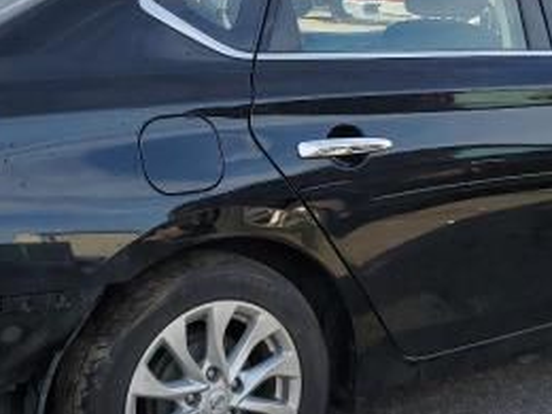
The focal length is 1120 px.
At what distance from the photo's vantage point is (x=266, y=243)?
2769 mm

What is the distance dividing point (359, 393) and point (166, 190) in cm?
87

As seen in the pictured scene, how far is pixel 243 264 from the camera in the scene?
2728 millimetres

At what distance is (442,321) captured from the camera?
10.1 ft

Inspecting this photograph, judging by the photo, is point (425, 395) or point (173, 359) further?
point (425, 395)

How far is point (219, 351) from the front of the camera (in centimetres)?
270

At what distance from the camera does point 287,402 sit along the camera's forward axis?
2843 mm

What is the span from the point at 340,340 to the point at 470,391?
82cm

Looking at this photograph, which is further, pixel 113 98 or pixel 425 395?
pixel 425 395

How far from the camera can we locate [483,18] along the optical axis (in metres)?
3.21

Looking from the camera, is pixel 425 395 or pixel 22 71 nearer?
pixel 22 71

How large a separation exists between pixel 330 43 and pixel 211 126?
0.47 meters

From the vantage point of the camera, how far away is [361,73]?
2.89 meters

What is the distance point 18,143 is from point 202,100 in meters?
0.46

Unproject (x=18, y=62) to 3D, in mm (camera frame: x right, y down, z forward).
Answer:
(-571, -320, 2471)

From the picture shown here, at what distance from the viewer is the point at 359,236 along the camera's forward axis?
2.85m

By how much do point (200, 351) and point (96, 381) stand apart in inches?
11.3

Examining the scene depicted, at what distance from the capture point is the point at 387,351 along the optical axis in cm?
303

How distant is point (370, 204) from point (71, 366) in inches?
33.2

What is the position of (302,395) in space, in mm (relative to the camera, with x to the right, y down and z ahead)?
(68, 480, 2856)

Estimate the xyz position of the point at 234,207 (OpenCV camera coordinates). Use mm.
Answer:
(-97, 0, 2631)
